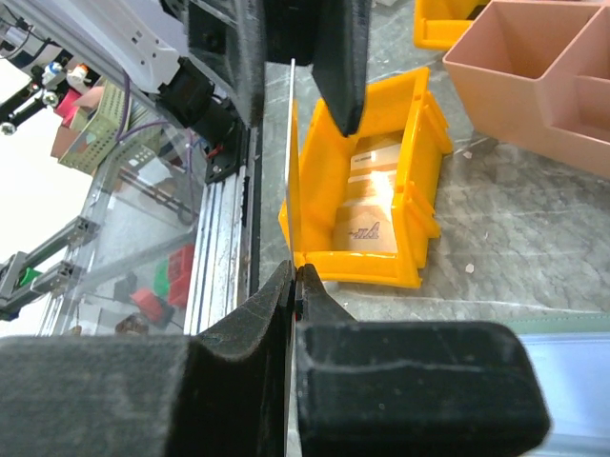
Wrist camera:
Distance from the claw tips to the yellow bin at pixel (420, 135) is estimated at 201 millimeters.
